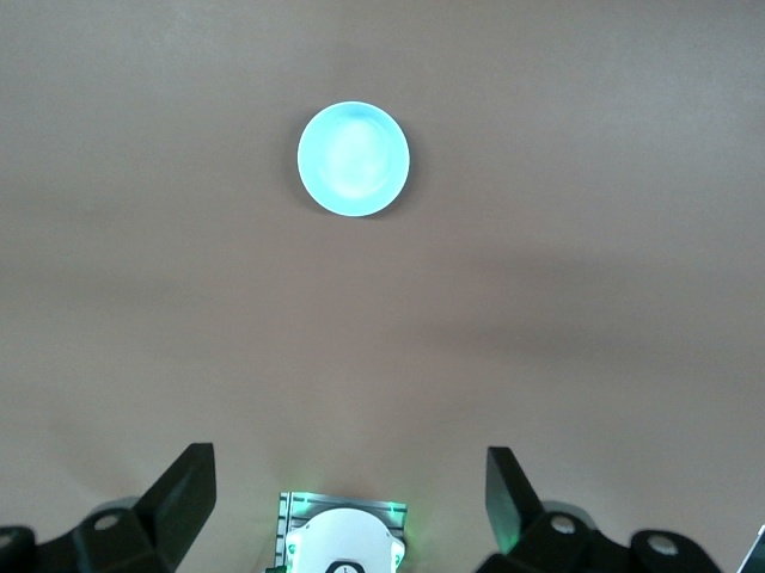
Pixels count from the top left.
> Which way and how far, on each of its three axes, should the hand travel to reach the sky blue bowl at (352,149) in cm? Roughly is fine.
2 to the left / 18 up / 39 forward
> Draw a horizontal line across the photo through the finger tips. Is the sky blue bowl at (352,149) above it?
yes
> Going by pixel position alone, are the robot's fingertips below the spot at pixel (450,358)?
yes
